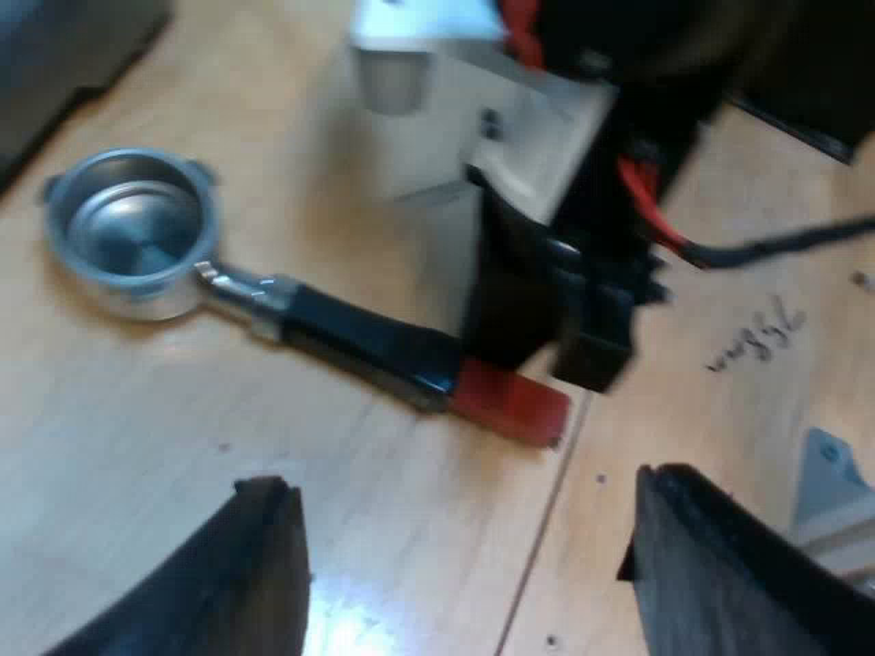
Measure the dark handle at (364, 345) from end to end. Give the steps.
True size ≈ 7.0 cm
Endpoints: (284, 315), (454, 379)
Size in the image = √((454 − 284)² + (379 − 315)²) = 182 px
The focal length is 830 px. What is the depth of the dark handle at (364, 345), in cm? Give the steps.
Depth = focal length × true size ÷ size in the image = 830 × 7.0 ÷ 182 = 31.9 cm
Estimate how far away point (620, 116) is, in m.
0.22
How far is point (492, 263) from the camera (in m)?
0.28
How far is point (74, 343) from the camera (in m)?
0.31
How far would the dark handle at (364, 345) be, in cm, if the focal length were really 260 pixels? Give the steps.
Depth = focal length × true size ÷ size in the image = 260 × 7.0 ÷ 182 = 10.0 cm
